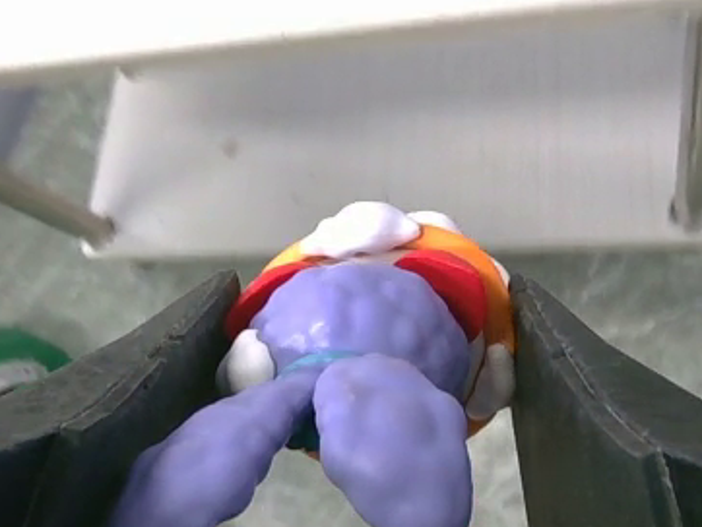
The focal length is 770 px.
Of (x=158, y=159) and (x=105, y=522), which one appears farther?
(x=158, y=159)

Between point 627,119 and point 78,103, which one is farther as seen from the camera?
point 78,103

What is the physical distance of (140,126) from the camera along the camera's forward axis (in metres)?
0.667

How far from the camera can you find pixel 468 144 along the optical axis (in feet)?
1.812

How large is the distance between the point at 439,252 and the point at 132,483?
6.3 cm

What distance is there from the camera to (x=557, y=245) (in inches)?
20.14

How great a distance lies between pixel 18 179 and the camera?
21.70 inches

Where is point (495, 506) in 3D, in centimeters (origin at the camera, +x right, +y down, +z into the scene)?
(10.2, 17.0, 54.4)

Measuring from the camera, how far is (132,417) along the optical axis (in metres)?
0.092

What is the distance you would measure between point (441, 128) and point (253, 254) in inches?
6.86

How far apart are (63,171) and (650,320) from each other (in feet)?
1.871

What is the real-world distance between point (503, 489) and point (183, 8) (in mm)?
397

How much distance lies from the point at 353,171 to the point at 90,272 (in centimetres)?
29.5

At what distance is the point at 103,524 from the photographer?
86mm

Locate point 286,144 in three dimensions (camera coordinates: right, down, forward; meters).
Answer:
(-0.051, -0.096, 0.608)

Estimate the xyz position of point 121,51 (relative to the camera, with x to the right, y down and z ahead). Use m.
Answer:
(-0.093, -0.086, 0.308)

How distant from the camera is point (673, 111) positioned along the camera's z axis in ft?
1.654

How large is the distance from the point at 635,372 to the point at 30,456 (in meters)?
0.068

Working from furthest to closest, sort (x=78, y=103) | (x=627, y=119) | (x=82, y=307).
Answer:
1. (x=78, y=103)
2. (x=82, y=307)
3. (x=627, y=119)

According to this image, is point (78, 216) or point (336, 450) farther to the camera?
point (78, 216)

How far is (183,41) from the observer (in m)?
0.297

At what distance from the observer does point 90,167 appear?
2.499 ft

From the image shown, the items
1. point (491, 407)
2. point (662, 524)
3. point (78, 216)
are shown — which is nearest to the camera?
point (662, 524)
